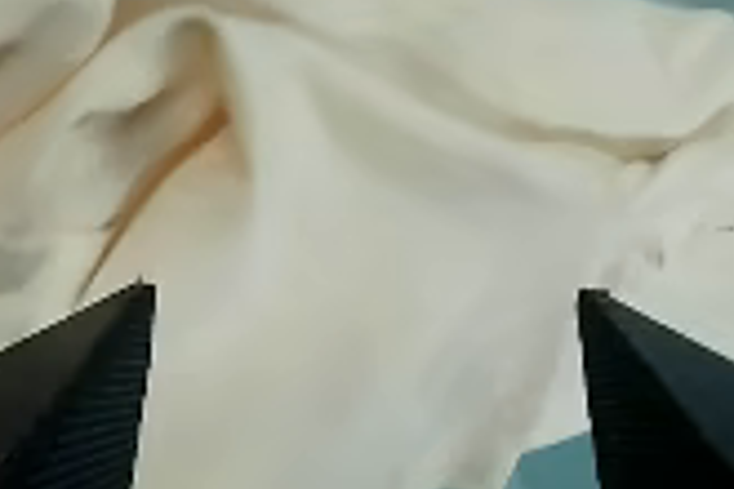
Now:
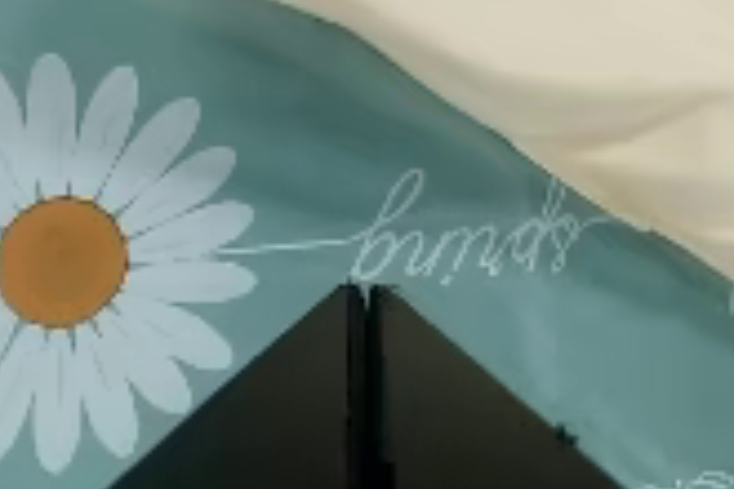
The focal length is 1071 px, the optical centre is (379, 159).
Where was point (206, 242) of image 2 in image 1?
out of view
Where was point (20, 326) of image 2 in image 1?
out of view
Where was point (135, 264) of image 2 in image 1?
out of view
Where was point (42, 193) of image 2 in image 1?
out of view
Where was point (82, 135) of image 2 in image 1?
out of view
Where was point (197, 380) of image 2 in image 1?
out of view
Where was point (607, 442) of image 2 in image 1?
out of view
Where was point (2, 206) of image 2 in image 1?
out of view
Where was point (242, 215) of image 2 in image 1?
out of view
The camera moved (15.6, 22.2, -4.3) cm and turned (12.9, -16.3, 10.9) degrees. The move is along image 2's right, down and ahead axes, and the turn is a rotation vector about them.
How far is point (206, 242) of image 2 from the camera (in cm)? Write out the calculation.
Match in image 1: out of view, so can't triangulate
Depth by eye ≈ 33.4 cm
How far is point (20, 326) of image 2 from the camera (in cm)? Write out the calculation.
Match in image 1: out of view, so can't triangulate
Depth by eye ≈ 30.9 cm
